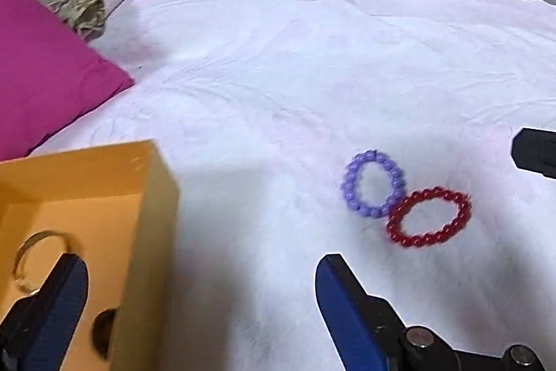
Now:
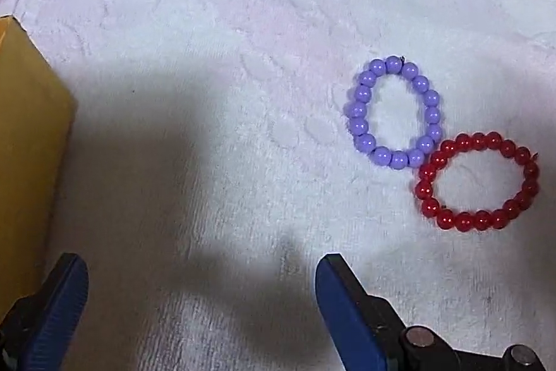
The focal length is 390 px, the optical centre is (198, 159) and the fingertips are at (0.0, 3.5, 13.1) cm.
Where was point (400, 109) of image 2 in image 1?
[376, 182]
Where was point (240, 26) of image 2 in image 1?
[276, 141]
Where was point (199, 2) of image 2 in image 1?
[249, 126]
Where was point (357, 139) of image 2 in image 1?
[349, 203]
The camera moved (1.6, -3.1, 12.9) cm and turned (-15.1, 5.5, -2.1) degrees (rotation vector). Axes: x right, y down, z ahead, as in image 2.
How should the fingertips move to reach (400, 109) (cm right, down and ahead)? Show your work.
In image 1: (376, 182)
Lens distortion: noticeable, but triangulation still works here
With the camera's turn undone = (376, 182) rotated by (15.1, -5.5, 2.1) degrees = (336, 85)
Shift in x = 336 - 400 = -64 px
Pixels from centre = 336 - 198 = 138 px
Depth = (focal length * move right - pixels from centre * move ahead) / shift = (390 * 1.6 - 138 * 12.9) / (-64) = (624 - 1780.2) / (-64) = -1156.2 / (-64) = 18.1 cm
Right of the camera ≈ 10.4 cm
Down from the camera ≈ -2.6 cm
From the fingertips = (right, down, depth) - fingertips = (10.4, -2.6, 18.1) - (0.0, 3.5, 13.1) = (10.4, -6.1, 5.0) cm
Is that point where the fingertips would close? no
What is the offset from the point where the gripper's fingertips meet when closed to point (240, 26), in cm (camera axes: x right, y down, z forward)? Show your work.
In image 1: (276, 141)
Lens distortion: too large to triangulate
Depth ≈ 21.5 cm
Right of the camera ≈ 2.4 cm
Down from the camera ≈ -7.7 cm
From the fingertips = (right, down, depth) - fingertips = (2.4, -7.7, 21.5) - (0.0, 3.5, 13.1) = (2.4, -11.2, 8.4) cm
Is that point where the fingertips would close? no
